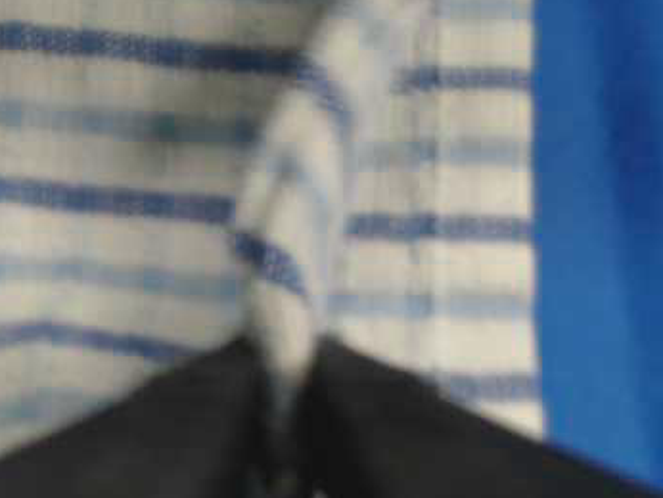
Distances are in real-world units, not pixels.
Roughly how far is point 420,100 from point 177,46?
0.041 m

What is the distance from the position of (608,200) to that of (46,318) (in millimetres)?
94

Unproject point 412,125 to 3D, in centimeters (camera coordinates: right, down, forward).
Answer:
(1.3, -2.0, 20.1)

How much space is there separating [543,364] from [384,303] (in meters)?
0.028

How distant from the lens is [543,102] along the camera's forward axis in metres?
0.211

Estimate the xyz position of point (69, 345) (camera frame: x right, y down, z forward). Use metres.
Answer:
(-0.040, 0.015, 0.185)

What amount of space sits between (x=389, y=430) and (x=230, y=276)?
0.093m

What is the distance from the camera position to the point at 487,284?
191mm

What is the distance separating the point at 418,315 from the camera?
0.624 feet

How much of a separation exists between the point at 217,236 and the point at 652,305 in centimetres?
7.2

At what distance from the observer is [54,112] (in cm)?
19.8

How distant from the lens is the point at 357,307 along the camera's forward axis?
19.2 cm

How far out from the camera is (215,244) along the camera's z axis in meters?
0.193

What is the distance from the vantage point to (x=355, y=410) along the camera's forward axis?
11.0 centimetres

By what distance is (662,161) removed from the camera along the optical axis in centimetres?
21.2

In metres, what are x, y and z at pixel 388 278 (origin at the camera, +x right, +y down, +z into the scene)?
(0.009, 0.005, 0.193)

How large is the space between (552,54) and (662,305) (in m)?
0.047

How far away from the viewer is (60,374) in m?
0.183
